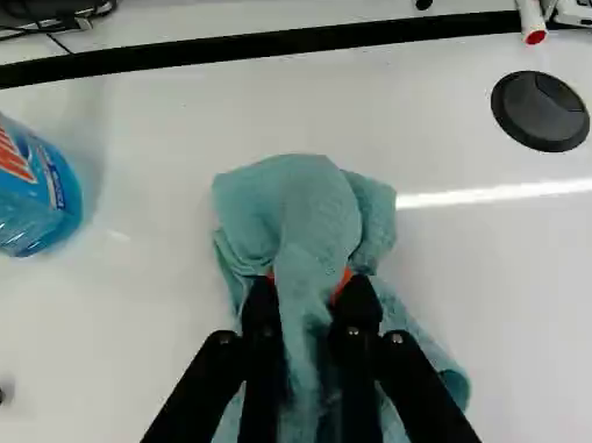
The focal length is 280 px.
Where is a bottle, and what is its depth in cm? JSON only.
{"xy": [1, 187], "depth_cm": 16.2}
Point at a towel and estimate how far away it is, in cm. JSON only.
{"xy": [301, 216], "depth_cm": 13.9}
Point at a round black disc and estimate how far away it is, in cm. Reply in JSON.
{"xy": [536, 108], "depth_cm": 25.0}
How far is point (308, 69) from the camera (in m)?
0.269
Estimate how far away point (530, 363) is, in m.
0.189
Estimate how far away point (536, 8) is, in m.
0.265
